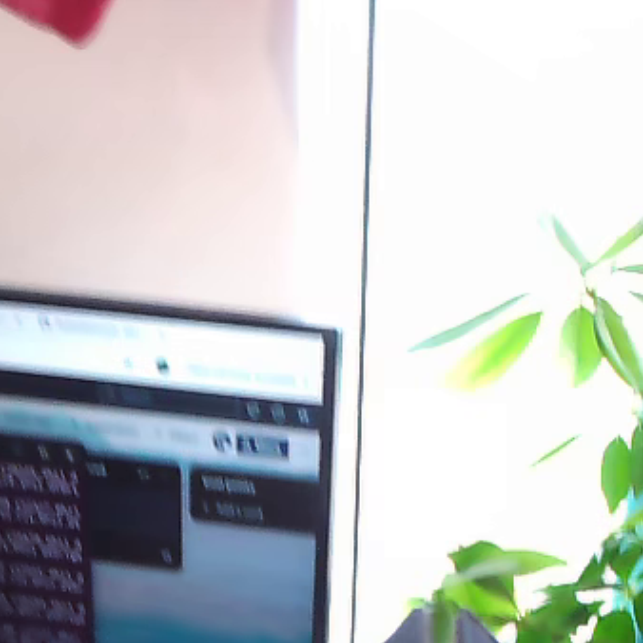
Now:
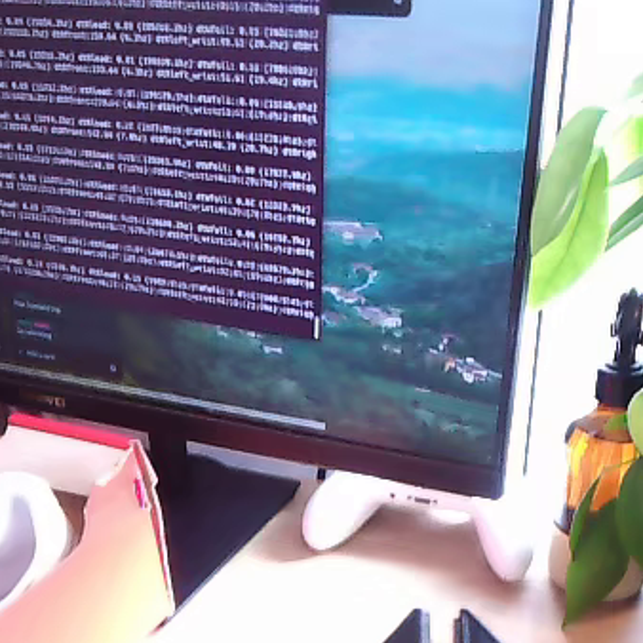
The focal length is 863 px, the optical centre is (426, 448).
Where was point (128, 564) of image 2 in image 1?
out of view
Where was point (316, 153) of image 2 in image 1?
out of view
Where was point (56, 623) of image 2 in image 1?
out of view
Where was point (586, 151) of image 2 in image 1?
out of view
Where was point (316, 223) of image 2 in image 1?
out of view
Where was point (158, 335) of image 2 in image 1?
out of view
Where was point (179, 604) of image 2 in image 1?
out of view
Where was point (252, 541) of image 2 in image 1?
out of view
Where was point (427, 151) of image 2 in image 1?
out of view
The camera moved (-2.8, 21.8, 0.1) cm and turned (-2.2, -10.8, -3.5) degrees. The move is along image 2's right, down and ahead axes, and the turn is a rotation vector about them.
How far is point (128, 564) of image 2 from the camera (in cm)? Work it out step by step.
Same point in image 1: out of view, so can't triangulate
Depth: about 46.2 cm
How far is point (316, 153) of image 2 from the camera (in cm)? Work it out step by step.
Same point in image 1: out of view, so can't triangulate
Depth: about 40.5 cm
